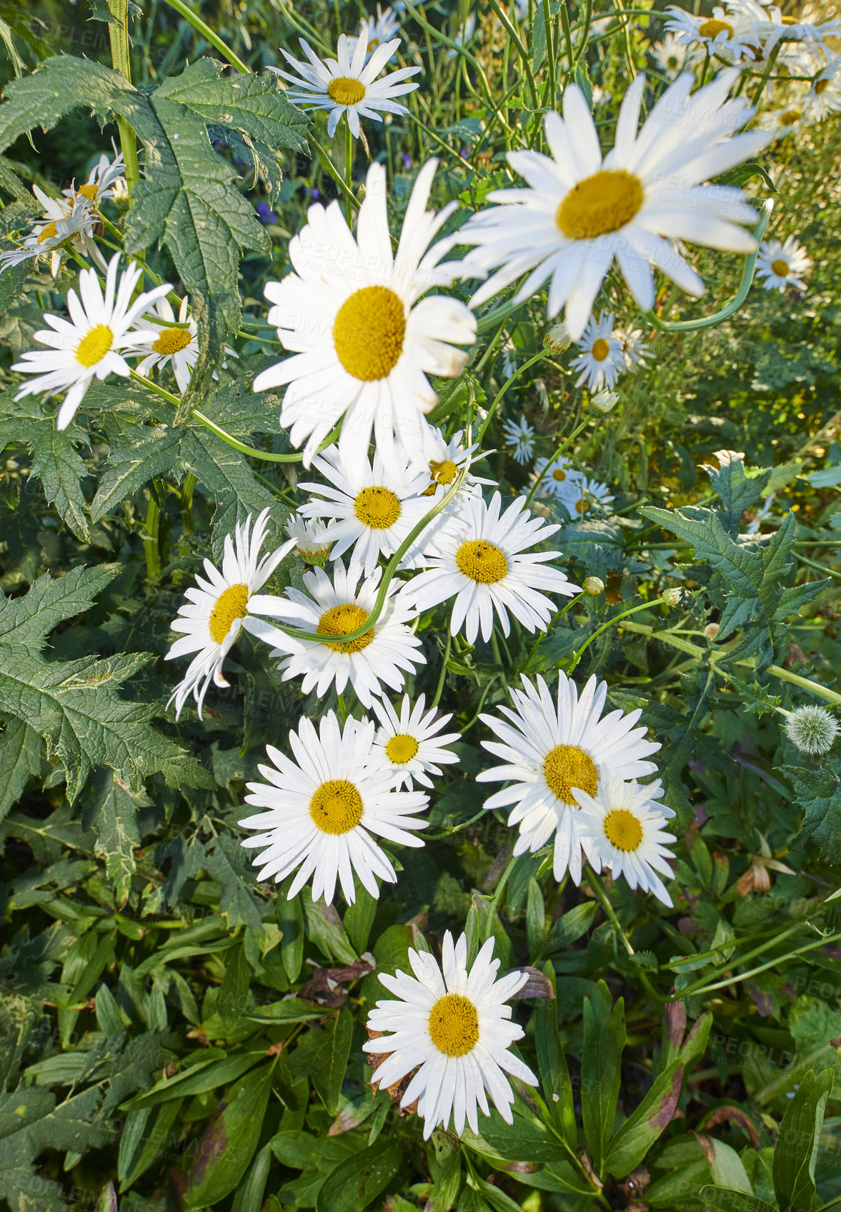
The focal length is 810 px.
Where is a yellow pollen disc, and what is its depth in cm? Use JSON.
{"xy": [370, 332], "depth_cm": 17.1}
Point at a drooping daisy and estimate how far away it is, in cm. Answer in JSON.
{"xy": [366, 325], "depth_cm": 17.2}
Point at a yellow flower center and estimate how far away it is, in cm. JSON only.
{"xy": [600, 203], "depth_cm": 14.5}
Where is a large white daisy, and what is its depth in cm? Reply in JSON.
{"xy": [619, 198], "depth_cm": 14.5}
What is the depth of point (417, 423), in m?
0.16
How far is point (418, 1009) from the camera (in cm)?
24.9
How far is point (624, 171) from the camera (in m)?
0.15
